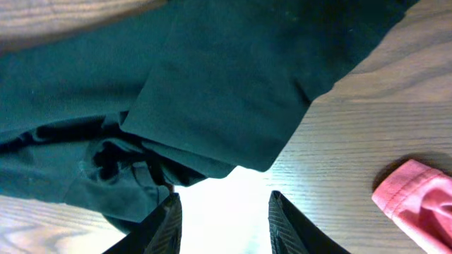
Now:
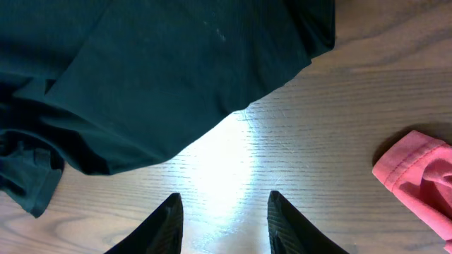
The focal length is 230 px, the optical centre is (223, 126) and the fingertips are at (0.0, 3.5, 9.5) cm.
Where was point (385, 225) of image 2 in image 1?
[385, 251]
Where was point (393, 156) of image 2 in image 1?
[392, 184]
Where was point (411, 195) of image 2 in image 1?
[410, 222]
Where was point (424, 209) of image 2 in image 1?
[424, 236]
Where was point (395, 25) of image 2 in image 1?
[391, 61]
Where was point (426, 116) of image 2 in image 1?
[423, 146]
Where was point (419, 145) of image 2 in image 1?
[416, 174]
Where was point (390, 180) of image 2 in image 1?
[389, 207]
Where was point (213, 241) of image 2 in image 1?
out of view
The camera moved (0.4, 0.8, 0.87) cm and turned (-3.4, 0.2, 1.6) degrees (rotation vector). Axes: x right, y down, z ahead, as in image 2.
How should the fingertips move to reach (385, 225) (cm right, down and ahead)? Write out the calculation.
Same point in image 1: (385, 251)
Lens distortion: small
With the camera's turn undone = (385, 251) rotated by (3.4, -0.2, -1.6) degrees = (382, 229)
Shift in y = 229 - 225 = 4 px, too small to triangulate
Depth ~ 21.6 cm
Right of the camera ~ 15.4 cm
Down from the camera ~ 9.5 cm
From the fingertips = (right, down, depth) - fingertips = (15.4, 9.5, 21.6) - (0.0, 3.5, 9.5) = (15.4, 6.0, 12.1) cm
Between the fingers? no
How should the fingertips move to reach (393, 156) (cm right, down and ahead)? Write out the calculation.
Same point in image 1: (392, 184)
Lens distortion: small
With the camera's turn undone = (392, 184) rotated by (3.4, -0.2, -1.6) degrees = (390, 165)
Shift in y = 165 - 156 = 9 px, too small to triangulate
Depth ~ 17.2 cm
Right of the camera ~ 12.8 cm
Down from the camera ~ 2.4 cm
From the fingertips = (right, down, depth) - fingertips = (12.8, 2.4, 17.2) - (0.0, 3.5, 9.5) = (12.8, -1.1, 7.7) cm
Between the fingers? no
